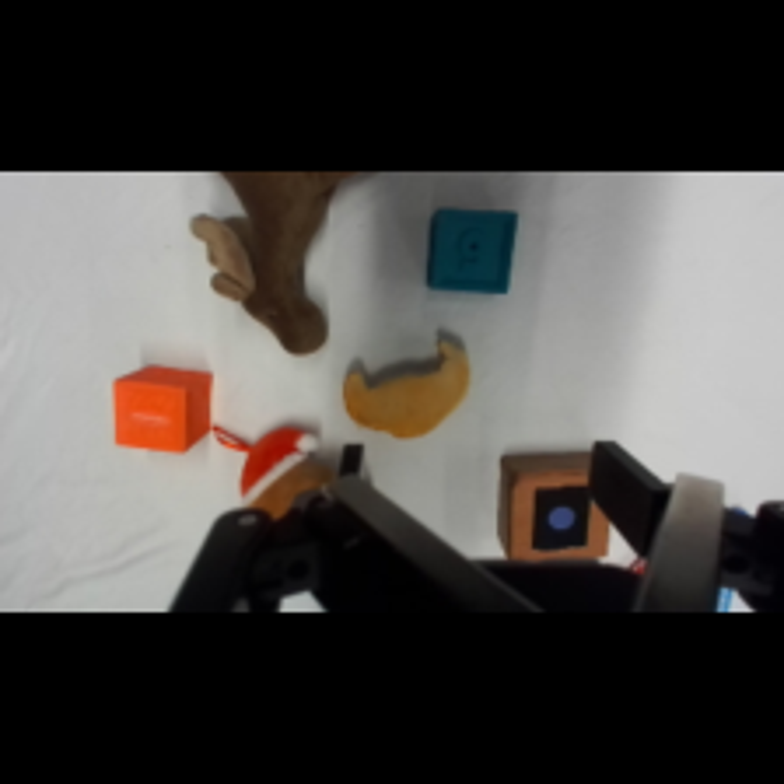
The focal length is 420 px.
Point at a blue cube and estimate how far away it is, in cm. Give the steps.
Pixel: (474, 250)
Opposite edges: (428, 248), (512, 253)
Size in the image = √((512 - 428)² + (253 - 248)²) = 84 px
Real size ≈ 6.0 cm
Depth = focal length × real size / size in the image = 420 × 6.0 / 84 = 30.0 cm
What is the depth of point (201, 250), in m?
0.346
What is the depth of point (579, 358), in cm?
37.3
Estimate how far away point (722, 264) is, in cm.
35.4
